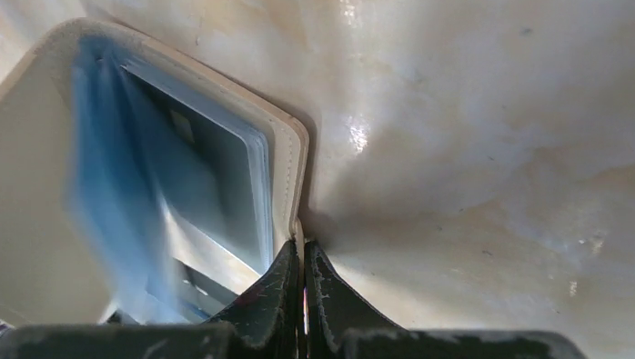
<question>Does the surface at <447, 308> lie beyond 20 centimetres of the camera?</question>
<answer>Nope</answer>
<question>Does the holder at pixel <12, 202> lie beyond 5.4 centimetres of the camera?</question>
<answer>Yep</answer>
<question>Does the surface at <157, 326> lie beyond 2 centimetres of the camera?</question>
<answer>Yep</answer>
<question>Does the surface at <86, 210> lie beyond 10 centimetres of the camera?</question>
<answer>Yep</answer>
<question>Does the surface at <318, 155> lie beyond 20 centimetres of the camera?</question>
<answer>Nope</answer>
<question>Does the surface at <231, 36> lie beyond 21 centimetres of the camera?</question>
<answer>Nope</answer>
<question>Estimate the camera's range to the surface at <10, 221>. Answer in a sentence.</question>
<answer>The scene depth at the surface at <10, 221> is 12.5 centimetres.</answer>
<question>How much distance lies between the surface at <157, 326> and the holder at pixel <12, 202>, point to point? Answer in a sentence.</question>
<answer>From the surface at <157, 326> to the holder at pixel <12, 202> it is 12.5 centimetres.</answer>
